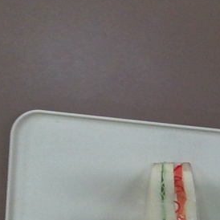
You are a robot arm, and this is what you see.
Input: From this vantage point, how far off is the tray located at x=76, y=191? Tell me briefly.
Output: 0.387 m.
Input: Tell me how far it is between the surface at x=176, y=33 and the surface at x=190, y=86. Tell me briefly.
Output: approx 0.066 m
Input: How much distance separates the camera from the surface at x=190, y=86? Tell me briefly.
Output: Its depth is about 0.380 m.
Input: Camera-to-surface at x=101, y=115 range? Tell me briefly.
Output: Roughly 0.388 m from the viewpoint.
